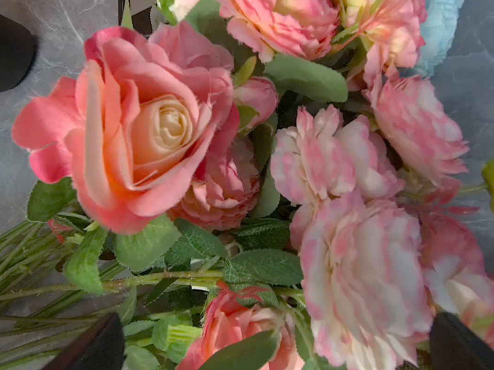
### What depth would a depth sensor at the camera report for the pink rose at 125,127 (millimeters)? Roughly is fine.
109 mm

### I'm wondering whether the pink rose at 125,127 is less wide than 100 mm.
Yes

